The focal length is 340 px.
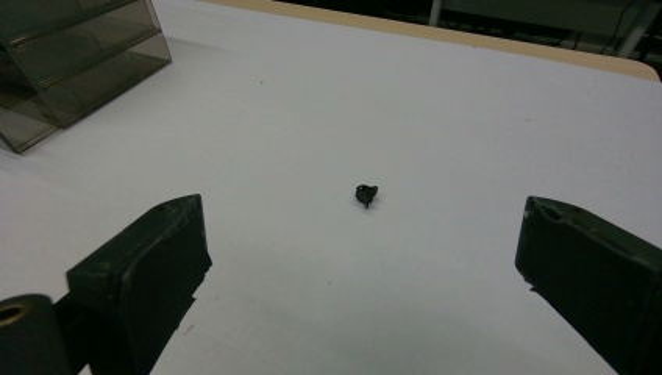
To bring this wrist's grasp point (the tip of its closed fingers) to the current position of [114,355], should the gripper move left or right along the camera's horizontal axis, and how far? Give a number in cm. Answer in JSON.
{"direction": "left", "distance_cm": 4.6}

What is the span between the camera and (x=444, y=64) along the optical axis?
35.1cm

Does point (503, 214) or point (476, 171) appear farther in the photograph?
point (476, 171)

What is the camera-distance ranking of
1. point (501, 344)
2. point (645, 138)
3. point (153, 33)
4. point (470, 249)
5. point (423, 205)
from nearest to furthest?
point (501, 344), point (470, 249), point (423, 205), point (645, 138), point (153, 33)

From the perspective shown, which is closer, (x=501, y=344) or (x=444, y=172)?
(x=501, y=344)

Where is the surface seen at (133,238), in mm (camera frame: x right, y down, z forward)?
(-37, 10, 64)

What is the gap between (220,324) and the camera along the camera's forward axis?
6.69 inches

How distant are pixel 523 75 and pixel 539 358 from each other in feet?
0.909

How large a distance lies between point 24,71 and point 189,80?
12.5cm

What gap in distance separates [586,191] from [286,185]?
204 millimetres

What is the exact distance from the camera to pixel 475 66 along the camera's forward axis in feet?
1.141

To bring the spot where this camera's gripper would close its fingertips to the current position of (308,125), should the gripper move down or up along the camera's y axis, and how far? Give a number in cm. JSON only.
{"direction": "up", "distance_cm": 5.7}

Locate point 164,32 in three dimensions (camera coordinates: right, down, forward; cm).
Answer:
(-20.7, -19.3, 42.1)

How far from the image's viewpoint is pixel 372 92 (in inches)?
12.41

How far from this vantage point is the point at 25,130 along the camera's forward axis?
26.3 cm

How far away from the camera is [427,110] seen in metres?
0.296

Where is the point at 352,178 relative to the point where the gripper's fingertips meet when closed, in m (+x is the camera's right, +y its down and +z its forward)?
(0.006, -0.012, 0.127)

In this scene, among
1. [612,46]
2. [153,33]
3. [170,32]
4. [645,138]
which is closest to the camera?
[645,138]

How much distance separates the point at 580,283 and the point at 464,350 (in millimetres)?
102

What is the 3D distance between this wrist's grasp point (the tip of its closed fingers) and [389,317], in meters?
0.087

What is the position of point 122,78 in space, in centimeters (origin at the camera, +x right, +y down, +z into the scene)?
(-19.7, -10.2, 31.9)

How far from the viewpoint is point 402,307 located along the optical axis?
175mm

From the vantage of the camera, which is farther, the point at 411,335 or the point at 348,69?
the point at 348,69

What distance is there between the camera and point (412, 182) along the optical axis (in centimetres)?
23.7

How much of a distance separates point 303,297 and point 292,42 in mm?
311

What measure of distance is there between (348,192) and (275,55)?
21.6 centimetres

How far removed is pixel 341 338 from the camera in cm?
16.5
